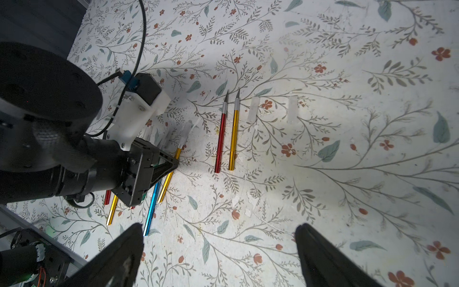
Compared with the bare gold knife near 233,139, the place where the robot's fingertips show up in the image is lower.
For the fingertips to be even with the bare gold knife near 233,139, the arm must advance 7 inches.
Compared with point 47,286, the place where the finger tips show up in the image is higher.
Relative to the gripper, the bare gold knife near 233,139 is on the right.
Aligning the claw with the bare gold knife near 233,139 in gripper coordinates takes 1 inch to the right and 1 inch down.
